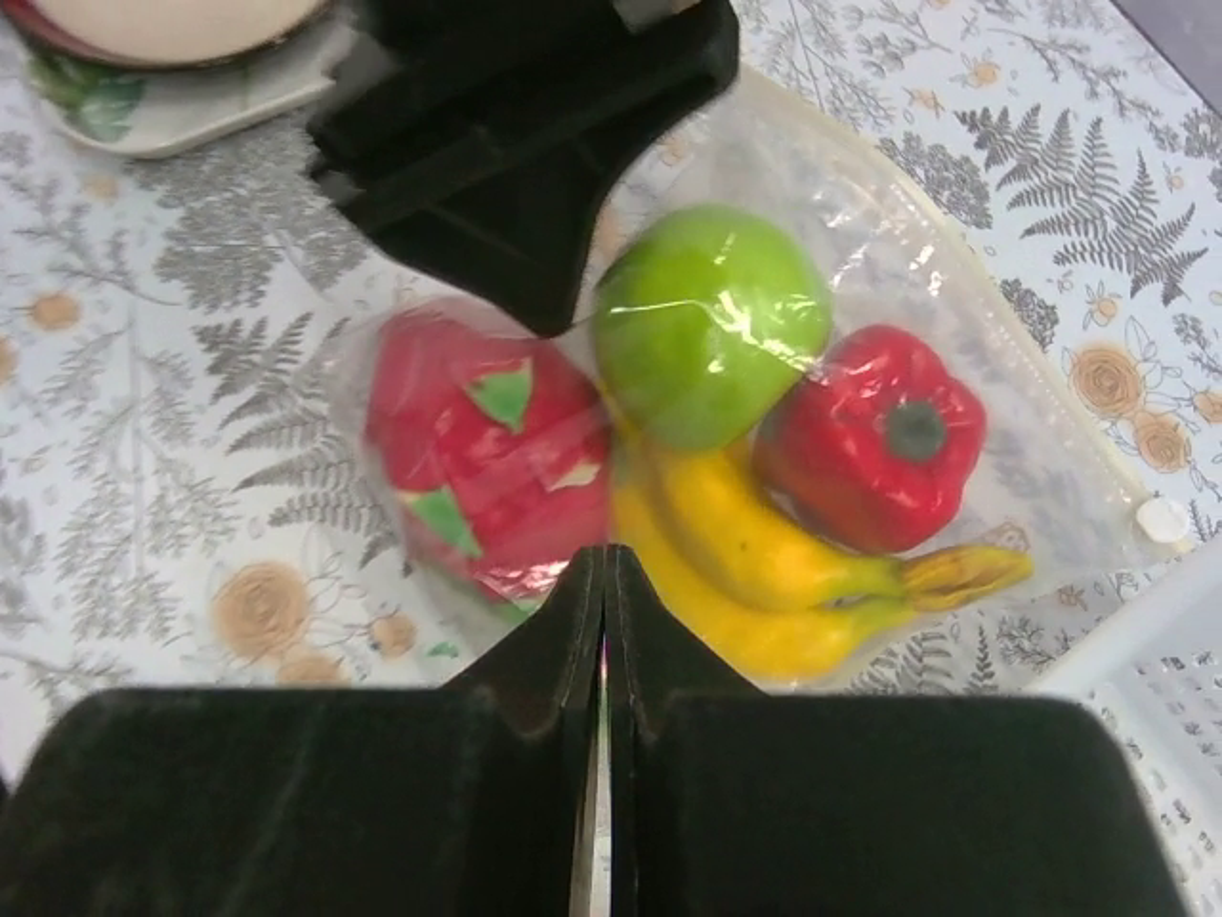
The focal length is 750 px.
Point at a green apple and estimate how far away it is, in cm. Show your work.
Pixel: (715, 304)
Edges: (618, 408), (790, 237)
Apparent size = √((790 − 618)² + (408 − 237)²) = 243 px
Actual size ≈ 7.6 cm
Distance = focal length × actual size / apparent size = 750 × 7.6 / 243 = 23.5 cm
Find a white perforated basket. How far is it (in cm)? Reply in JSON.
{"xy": [1127, 658], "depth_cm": 24.6}
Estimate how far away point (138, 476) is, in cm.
33.0
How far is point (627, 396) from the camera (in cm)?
24.3
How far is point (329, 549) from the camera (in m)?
0.330
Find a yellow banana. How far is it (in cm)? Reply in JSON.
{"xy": [791, 644], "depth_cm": 28.5}
